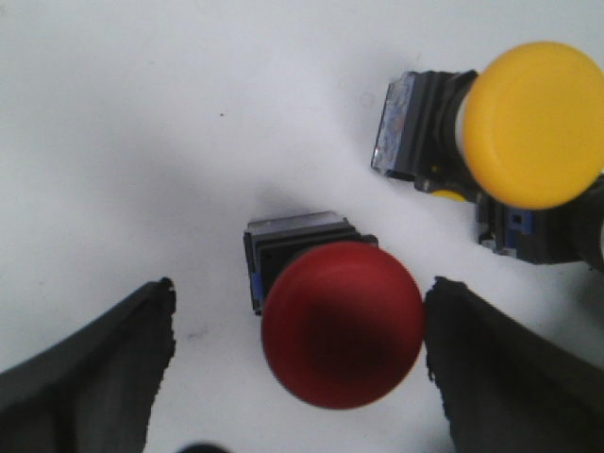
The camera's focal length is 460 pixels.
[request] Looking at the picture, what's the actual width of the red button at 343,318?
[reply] roughly 3.8 centimetres
